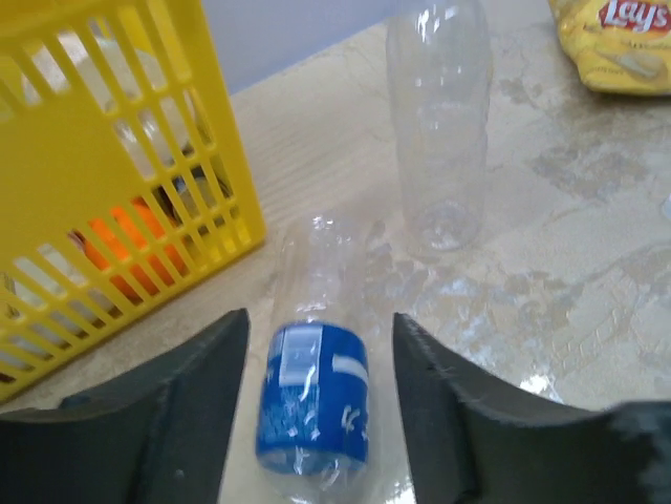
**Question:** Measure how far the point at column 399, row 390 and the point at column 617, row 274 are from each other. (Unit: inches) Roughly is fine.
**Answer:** That's roughly 9 in.

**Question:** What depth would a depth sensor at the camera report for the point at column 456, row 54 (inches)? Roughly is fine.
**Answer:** Maybe 9 in.

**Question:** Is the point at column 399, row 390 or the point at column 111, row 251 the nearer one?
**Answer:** The closer one is the point at column 399, row 390.

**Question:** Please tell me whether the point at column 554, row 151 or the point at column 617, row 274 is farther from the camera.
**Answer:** The point at column 554, row 151 is further.

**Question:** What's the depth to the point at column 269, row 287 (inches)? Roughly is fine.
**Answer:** Approximately 14 in.

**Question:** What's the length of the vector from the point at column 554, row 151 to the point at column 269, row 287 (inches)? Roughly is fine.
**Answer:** Roughly 12 in.

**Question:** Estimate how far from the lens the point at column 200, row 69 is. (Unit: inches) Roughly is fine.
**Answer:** I'd estimate 10 in.

